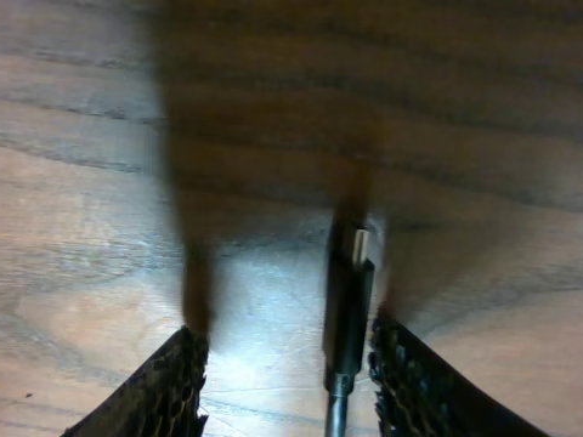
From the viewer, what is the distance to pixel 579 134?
0.068 metres

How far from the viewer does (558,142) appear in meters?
0.069

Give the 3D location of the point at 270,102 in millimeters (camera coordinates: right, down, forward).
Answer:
(-4, -19, 66)

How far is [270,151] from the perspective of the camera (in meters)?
0.070

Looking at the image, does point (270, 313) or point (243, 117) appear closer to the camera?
point (243, 117)

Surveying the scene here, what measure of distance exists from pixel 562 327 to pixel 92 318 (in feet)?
0.362

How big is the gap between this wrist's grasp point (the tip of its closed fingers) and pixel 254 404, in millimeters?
25

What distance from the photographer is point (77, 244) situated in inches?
3.23

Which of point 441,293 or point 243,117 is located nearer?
point 243,117

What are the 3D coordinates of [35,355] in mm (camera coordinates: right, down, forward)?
(-68, 36, 101)

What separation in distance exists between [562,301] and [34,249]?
11.6 centimetres

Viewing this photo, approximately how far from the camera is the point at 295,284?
87 millimetres

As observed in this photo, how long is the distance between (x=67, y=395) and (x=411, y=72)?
0.121 m

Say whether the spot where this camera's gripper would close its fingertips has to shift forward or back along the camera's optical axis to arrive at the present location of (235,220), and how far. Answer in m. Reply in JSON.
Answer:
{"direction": "back", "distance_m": 0.017}

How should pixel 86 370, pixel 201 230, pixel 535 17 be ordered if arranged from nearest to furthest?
pixel 535 17 < pixel 201 230 < pixel 86 370

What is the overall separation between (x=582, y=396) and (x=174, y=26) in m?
0.130

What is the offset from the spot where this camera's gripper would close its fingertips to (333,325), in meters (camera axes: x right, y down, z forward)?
(0.013, -0.011, -0.007)

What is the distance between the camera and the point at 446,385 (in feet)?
0.215

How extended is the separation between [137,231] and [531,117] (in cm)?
7.5

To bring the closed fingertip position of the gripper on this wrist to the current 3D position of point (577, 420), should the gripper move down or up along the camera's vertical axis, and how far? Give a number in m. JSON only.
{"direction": "down", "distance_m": 0.021}

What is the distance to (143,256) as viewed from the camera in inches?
3.28

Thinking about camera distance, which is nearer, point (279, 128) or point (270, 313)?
point (279, 128)

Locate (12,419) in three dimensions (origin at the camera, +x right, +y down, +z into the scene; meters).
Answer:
(-0.086, 0.062, 0.118)

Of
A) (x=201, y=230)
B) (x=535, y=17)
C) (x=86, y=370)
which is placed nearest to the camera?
(x=535, y=17)

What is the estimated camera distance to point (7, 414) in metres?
0.117

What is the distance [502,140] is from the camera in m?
0.069

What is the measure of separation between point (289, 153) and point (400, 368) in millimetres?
48
